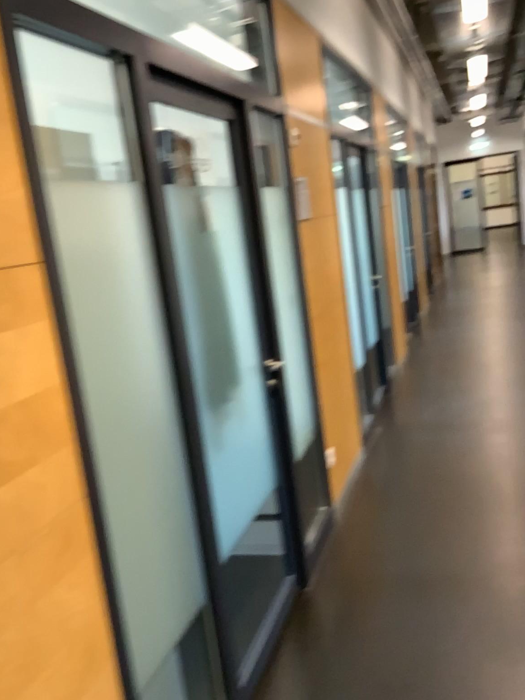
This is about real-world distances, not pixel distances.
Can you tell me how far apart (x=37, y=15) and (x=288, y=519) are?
224 cm

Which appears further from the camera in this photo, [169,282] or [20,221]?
[169,282]

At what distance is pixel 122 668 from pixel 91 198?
1.11 meters

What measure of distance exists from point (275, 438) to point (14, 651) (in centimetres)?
183

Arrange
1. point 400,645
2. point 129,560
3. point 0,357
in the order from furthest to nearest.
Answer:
point 400,645 → point 129,560 → point 0,357

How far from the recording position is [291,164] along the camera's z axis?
3.65m

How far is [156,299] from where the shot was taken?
79.1 inches

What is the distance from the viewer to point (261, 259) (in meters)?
3.13

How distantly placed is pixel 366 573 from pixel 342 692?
81cm

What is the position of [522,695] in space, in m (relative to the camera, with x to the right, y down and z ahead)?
(0.83, 1.11, 2.34)

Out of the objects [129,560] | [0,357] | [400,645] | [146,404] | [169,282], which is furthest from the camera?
[400,645]

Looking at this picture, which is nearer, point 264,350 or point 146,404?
point 146,404

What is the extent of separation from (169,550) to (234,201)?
1.39m

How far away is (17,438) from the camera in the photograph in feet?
4.40

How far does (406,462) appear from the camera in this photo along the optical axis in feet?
14.9

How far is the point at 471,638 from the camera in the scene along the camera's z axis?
2669 millimetres

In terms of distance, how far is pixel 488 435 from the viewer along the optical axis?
16.0 feet

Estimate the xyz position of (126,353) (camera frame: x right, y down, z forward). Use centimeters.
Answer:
(-35, 1, 184)

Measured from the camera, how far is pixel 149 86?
2131mm

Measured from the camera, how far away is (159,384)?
6.60 ft

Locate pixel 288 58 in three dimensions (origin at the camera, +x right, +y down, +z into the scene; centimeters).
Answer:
(13, -145, 364)

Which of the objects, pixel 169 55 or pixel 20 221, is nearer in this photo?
pixel 20 221

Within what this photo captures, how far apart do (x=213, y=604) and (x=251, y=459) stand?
841mm
